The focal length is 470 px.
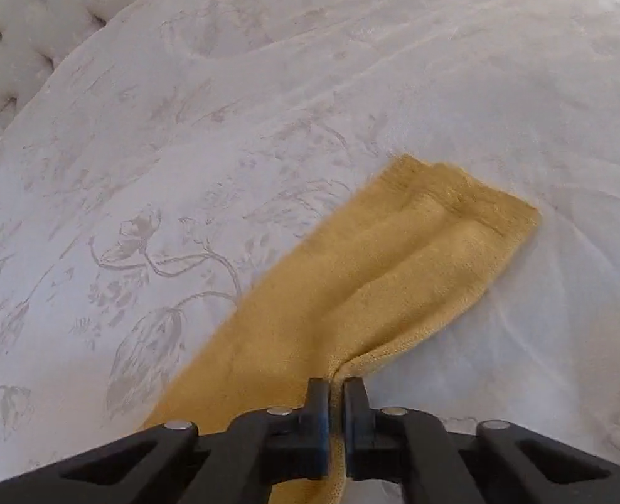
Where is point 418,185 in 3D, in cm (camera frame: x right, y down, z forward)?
(4.2, -2.6, 17.7)

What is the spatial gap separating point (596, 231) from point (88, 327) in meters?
0.255

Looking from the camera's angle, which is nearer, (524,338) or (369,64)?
(524,338)

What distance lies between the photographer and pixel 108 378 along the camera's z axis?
210 millimetres

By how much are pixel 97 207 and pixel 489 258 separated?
340 millimetres

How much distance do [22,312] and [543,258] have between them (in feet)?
1.166

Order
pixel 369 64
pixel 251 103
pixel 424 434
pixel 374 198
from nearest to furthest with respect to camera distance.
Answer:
1. pixel 424 434
2. pixel 374 198
3. pixel 369 64
4. pixel 251 103

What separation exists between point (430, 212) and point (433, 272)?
0.099ft

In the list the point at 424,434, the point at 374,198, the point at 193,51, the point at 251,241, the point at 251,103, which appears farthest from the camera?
the point at 193,51

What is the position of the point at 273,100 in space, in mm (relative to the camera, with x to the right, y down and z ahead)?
(-27, -110, 328)

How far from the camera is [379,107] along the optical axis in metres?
0.243

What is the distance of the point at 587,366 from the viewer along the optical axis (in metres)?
0.102

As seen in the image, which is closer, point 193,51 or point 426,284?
point 426,284

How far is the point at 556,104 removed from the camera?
0.171 m

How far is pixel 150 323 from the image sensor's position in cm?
22.1

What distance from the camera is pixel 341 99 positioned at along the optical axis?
0.274m

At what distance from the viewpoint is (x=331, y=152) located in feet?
0.778

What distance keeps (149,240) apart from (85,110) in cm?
42.1

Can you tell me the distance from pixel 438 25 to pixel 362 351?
0.797 ft

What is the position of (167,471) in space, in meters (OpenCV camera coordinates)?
(-0.025, 0.038, 0.072)

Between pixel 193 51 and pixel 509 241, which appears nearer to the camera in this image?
pixel 509 241

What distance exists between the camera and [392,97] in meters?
0.243

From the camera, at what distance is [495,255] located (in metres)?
0.131
